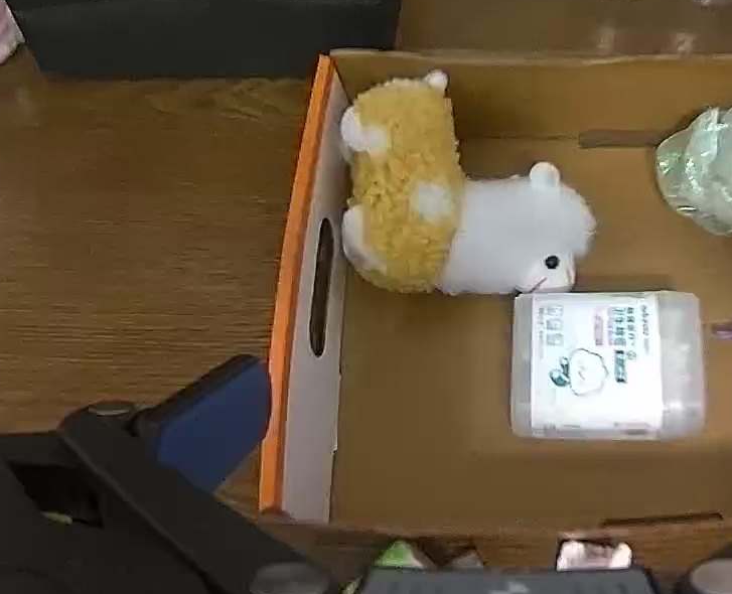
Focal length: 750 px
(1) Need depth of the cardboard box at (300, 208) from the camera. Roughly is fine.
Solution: 33 centimetres
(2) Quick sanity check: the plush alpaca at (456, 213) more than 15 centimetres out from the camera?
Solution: yep
